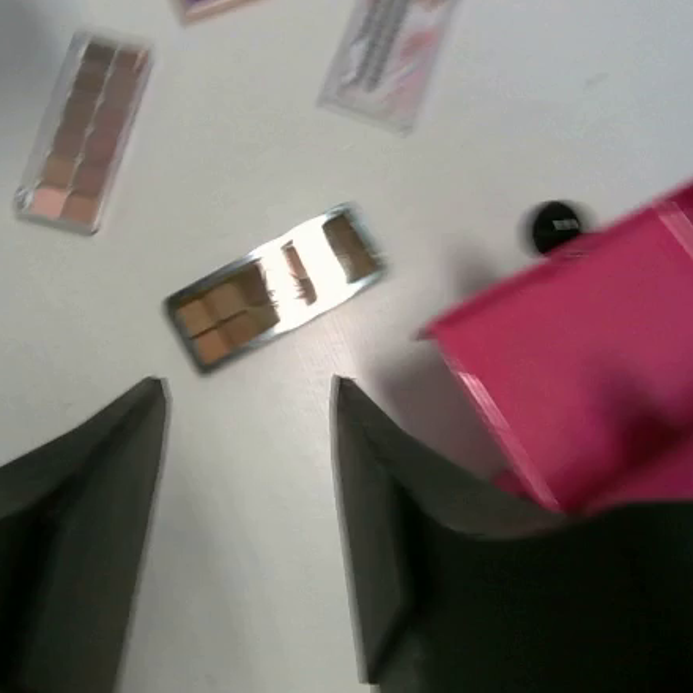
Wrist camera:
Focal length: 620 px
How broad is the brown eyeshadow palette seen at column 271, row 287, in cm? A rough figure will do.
Around 5 cm across.
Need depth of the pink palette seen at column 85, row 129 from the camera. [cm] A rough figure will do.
About 39 cm.
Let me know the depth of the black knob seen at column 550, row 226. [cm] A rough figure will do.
Close to 29 cm.
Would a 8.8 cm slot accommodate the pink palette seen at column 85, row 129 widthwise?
yes
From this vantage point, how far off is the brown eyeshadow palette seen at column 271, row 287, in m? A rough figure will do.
Its depth is about 0.38 m.
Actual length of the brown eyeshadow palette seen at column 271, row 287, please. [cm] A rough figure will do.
Roughly 13 cm at its longest.
